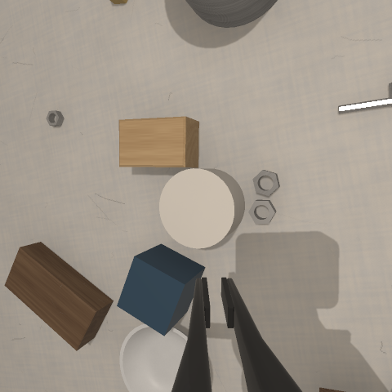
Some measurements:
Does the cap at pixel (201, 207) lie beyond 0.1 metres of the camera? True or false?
True
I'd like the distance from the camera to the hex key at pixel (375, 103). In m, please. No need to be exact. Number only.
0.20
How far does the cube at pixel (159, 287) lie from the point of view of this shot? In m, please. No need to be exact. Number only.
0.22
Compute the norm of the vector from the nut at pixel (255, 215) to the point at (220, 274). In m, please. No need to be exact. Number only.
0.06
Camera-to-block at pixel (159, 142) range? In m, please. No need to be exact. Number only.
0.23
